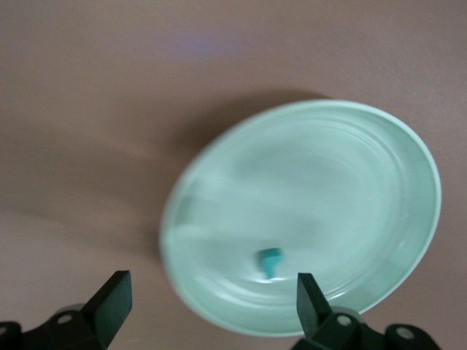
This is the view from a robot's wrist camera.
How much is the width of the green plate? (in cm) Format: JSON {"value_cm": 19.4}
